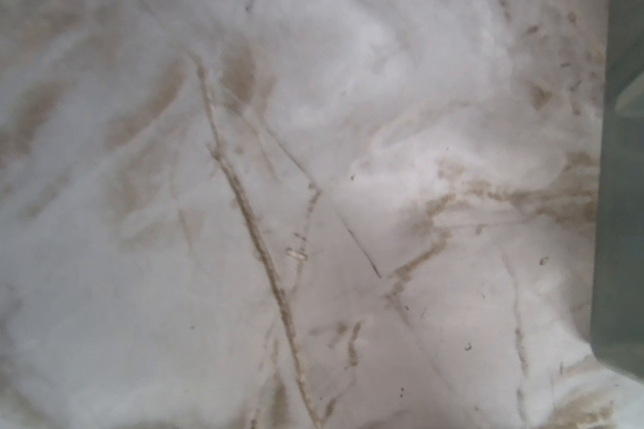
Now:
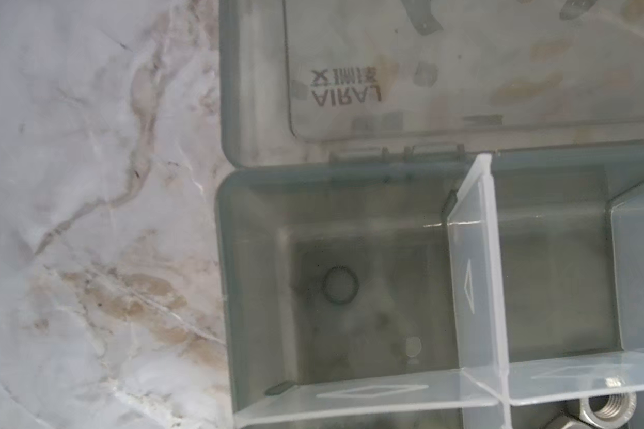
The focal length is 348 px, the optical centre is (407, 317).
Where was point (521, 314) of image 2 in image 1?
out of view
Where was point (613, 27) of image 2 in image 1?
out of view
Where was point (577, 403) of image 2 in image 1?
out of view
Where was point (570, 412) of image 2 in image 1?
out of view
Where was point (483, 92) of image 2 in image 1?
out of view
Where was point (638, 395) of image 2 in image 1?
out of view
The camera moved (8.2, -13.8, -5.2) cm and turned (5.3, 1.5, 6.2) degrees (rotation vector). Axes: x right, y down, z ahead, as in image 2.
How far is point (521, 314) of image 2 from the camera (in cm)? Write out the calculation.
In image 1: out of view, so can't triangulate
Estimated depth ≈ 14.9 cm
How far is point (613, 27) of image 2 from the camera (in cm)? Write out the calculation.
In image 1: out of view, so can't triangulate
Estimated depth ≈ 15.7 cm
